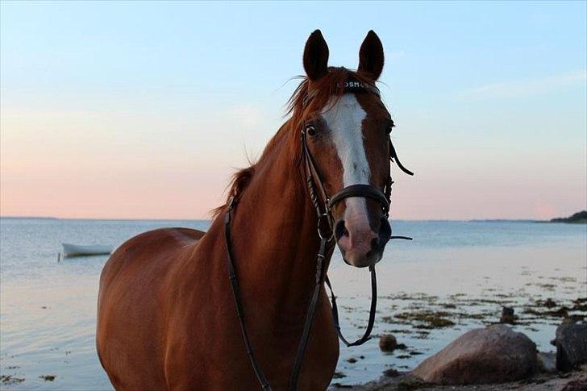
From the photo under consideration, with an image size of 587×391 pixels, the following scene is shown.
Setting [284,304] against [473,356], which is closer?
[284,304]

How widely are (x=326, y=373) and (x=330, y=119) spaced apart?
4.63 feet

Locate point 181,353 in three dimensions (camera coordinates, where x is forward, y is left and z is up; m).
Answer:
(3.13, 0.57, -0.80)

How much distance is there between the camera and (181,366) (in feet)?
10.2

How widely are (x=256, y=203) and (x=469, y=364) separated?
26.2 feet

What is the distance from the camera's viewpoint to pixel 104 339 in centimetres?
464

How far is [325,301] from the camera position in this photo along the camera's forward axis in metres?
3.35

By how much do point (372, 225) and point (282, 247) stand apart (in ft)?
2.37

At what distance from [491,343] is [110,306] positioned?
297 inches

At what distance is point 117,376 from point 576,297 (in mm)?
22512

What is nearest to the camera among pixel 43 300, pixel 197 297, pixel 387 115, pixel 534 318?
pixel 387 115

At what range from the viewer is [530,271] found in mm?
35969

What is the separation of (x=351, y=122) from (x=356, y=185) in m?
0.32

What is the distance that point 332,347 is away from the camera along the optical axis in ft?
10.8

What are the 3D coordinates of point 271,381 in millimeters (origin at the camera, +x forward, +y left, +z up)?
(2969, 107, -896)

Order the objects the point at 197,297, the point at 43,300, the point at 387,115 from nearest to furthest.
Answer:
the point at 387,115
the point at 197,297
the point at 43,300

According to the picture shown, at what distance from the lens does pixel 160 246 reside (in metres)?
4.96

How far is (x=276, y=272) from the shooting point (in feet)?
9.74

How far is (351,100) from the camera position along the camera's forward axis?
8.71 ft

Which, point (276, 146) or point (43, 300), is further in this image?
point (43, 300)

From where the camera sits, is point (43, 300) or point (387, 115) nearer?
point (387, 115)

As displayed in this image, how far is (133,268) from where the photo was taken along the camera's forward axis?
15.8 feet

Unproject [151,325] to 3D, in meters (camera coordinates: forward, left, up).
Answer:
(3.61, 0.83, -0.76)
